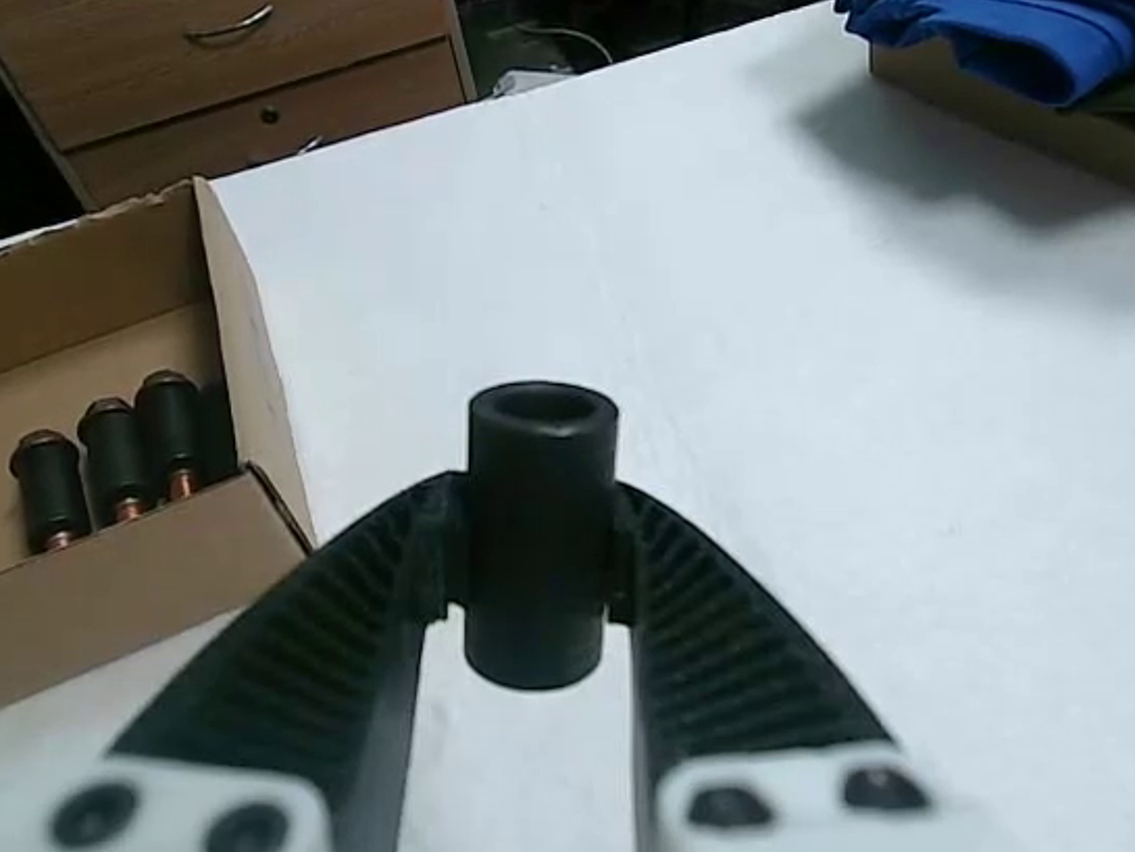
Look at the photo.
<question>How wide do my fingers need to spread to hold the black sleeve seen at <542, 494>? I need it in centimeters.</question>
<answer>2.0 centimeters</answer>
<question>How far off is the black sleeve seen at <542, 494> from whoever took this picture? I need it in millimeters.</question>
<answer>123 millimeters</answer>
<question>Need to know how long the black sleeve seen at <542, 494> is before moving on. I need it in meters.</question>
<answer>0.043 meters</answer>
